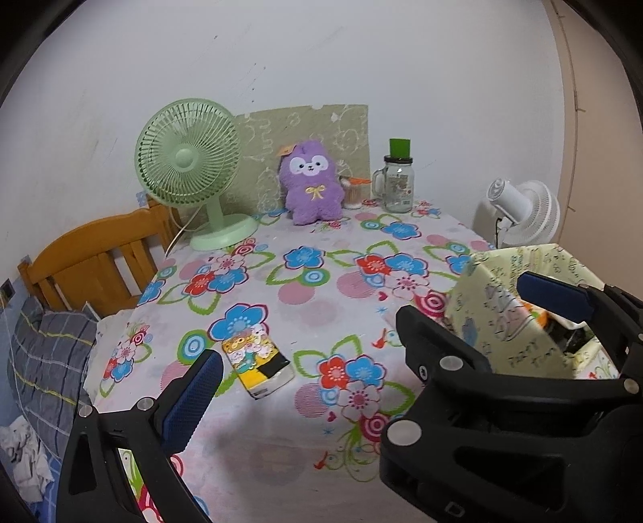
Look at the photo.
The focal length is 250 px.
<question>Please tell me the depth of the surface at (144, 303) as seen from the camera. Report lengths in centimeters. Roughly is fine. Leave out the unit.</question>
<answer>36</answer>
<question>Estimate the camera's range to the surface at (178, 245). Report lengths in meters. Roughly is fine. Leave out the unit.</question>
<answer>0.55</answer>
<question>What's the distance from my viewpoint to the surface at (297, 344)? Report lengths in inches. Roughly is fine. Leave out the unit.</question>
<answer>11</answer>
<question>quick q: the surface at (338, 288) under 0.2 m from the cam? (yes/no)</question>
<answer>No</answer>
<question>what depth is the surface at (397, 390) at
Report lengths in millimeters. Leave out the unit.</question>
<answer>216</answer>
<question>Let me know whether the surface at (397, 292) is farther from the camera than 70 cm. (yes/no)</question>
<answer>No</answer>
